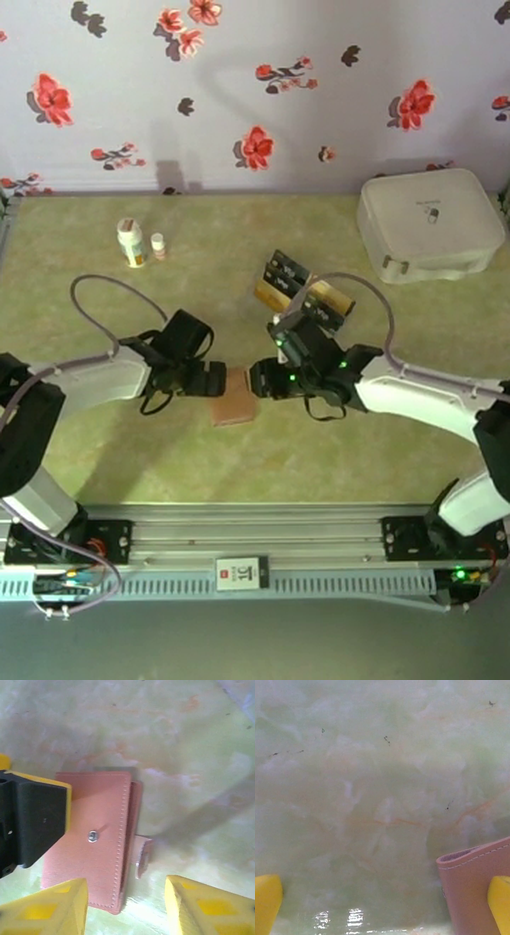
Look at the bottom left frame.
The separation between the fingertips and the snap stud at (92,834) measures 8.2 cm.
